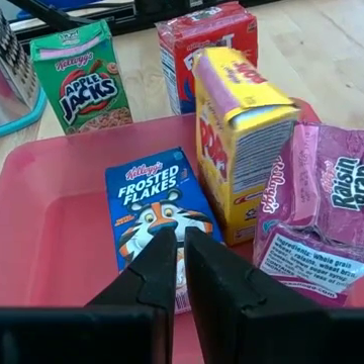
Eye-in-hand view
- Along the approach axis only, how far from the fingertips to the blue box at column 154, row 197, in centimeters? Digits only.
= 14
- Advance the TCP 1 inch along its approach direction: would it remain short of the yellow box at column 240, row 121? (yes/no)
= yes
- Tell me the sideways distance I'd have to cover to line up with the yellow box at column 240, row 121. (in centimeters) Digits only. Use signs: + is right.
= +4
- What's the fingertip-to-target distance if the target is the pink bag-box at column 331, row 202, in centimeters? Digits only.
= 7
